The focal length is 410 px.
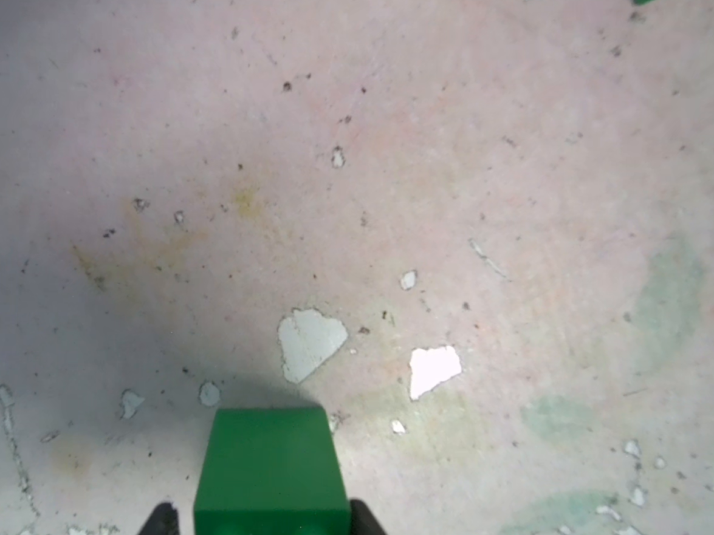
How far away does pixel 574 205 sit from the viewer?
11.7 centimetres

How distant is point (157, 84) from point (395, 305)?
0.261ft

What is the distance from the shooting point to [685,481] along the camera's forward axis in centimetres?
14.1

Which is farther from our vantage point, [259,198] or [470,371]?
[470,371]

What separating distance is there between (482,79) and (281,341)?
77 mm

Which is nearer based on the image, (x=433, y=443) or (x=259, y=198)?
(x=259, y=198)

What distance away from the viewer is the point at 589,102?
0.371 ft

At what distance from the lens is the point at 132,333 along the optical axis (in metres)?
0.10

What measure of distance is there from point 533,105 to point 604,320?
5.6 cm

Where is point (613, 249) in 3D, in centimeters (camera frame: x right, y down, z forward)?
(6.2, -0.4, 12.2)

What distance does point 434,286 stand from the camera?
4.50 inches

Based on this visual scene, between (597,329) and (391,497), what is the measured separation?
0.07 m

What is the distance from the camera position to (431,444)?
0.12 m

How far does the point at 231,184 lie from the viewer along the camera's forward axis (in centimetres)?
9.9

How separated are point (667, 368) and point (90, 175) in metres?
0.16

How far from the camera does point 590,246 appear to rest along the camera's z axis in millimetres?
120

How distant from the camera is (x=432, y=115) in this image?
0.11 meters

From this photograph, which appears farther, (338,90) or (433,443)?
(433,443)

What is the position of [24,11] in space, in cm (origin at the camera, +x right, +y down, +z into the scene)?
(-7.7, -5.7, 8.1)

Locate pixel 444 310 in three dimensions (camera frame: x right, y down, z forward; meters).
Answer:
(0.021, 0.011, 0.116)
